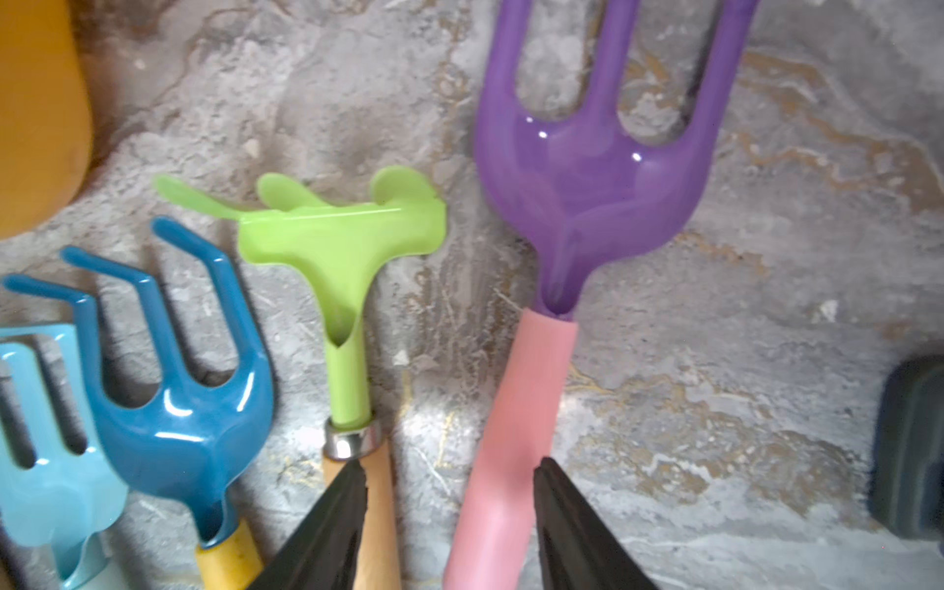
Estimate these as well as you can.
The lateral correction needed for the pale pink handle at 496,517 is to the right.
